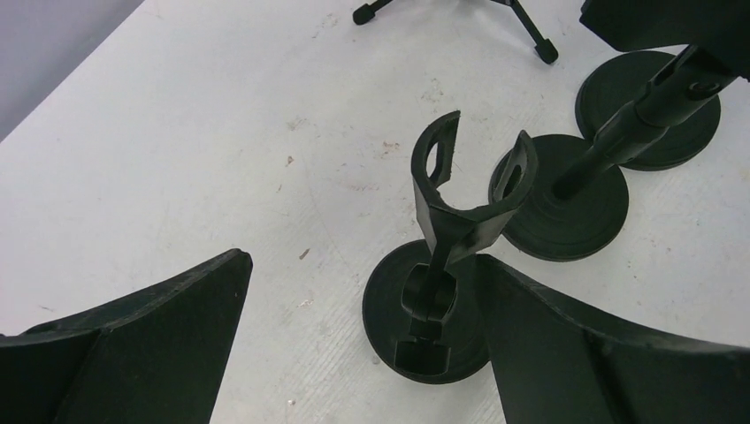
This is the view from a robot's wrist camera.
Input: Distance of the stand near (569,221) from the gripper fingertips in cm? Tell me briefly.
Output: Looks like 23.1 cm.
